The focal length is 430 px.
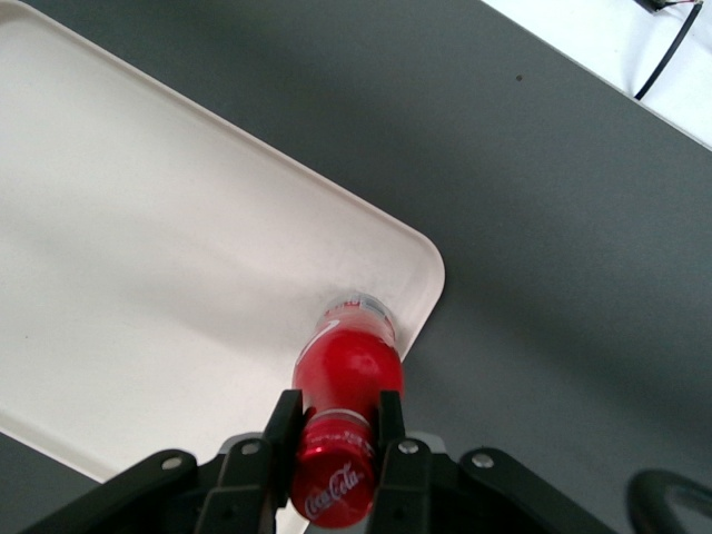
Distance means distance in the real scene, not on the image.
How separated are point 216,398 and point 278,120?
8.22 inches

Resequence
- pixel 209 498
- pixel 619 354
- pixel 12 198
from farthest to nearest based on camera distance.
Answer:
pixel 619 354, pixel 12 198, pixel 209 498

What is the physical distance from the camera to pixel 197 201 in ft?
1.014

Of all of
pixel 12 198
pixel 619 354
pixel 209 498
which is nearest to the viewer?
pixel 209 498

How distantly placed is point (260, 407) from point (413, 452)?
0.236 metres

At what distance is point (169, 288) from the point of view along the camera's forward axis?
310 mm

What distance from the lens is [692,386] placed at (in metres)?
0.338

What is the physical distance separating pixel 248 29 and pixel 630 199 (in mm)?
314

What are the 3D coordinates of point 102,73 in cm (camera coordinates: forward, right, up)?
(30.2, -18.4, 13.8)

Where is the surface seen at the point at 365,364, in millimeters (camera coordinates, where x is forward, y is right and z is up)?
(172, 2, -39)

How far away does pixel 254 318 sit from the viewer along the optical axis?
1.031 feet

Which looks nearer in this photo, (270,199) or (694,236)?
(270,199)

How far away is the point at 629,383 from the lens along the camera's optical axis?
1.098ft

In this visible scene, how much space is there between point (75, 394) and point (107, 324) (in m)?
0.056

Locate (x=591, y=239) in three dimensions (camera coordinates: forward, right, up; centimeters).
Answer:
(32.9, 17.8, 2.1)

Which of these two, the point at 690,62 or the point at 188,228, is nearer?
the point at 188,228

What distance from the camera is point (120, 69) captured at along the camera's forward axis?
0.303m

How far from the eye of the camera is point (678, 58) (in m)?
0.333

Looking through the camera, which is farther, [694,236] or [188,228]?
[694,236]

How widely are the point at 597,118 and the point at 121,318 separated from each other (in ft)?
1.266

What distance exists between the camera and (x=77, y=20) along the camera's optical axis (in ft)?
0.984

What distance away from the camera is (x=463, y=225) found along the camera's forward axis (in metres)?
0.322

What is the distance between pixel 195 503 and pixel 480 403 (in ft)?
0.925
